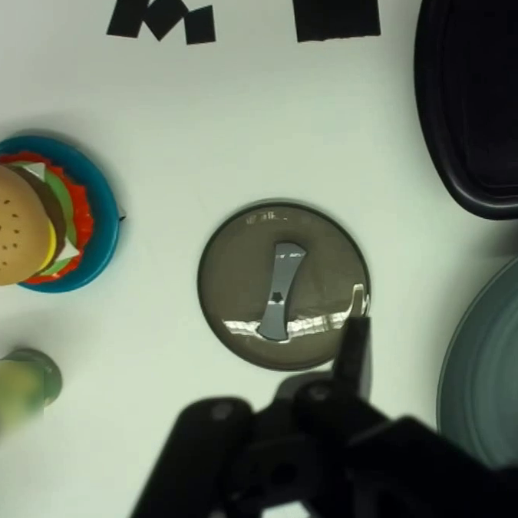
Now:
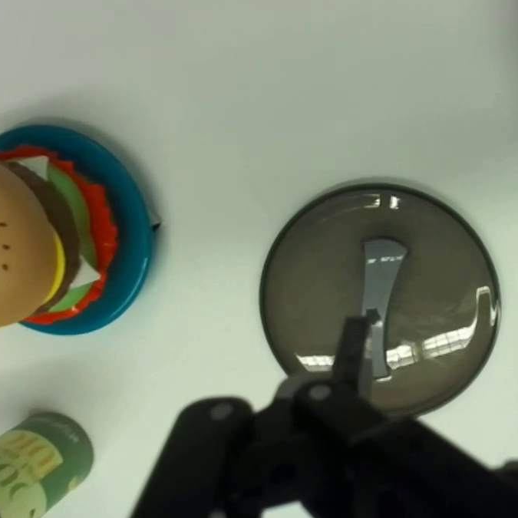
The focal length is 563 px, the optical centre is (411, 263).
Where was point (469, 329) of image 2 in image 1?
[346, 313]
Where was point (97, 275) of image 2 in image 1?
[77, 252]
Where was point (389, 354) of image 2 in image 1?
[289, 325]
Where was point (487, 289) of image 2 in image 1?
[361, 286]
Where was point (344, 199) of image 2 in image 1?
[264, 212]
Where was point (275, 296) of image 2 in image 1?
[208, 276]
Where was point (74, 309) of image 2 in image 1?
[56, 275]
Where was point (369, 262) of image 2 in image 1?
[278, 258]
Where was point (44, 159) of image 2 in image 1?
[42, 165]
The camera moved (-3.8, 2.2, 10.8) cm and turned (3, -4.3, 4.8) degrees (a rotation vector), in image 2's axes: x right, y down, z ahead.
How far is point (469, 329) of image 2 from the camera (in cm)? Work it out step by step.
Match in image 1: (346, 313)
Lens distortion: small
Without the rotation = (346, 313) rotated by (-3, 4.3, -4.8) degrees = (394, 346)
Disparity in x = 394 − 469 = -75 px
Pixels from centre = 394 − 411 = -17 px
Depth = (focal length × move right − pixels from centre × move ahead) / disparity = (563 × (-3.8) − (-17) × 10.8) / (-75) = (-2139.4 − (-183.6)) / (-75) = -1955.8 / (-75) = 26.1 cm
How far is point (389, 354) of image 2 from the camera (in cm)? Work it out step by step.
Match in image 1: (289, 325)
Lens distortion: small
Without the rotation = (289, 325) rotated by (-3, 4.3, -4.8) degrees = (339, 362)
Disparity in x = 339 − 389 = -50 px
Pixels from centre = 339 − 411 = -72 px
Depth = (focal length × move right − pixels from centre × move ahead) / disparity = (563 × (-3.8) − (-72) × 10.8) / (-50) = (-2139.4 − (-777.6)) / (-50) = -1361.8 / (-50) = 27.2 cm
